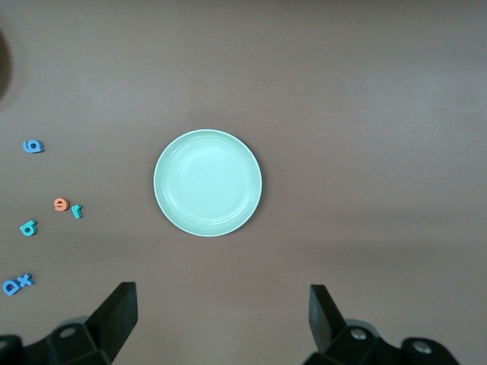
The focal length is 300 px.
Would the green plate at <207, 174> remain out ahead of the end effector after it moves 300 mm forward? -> yep
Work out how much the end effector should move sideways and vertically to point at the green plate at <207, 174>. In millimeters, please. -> 57 to the left, 31 up
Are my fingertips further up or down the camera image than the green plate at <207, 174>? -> down
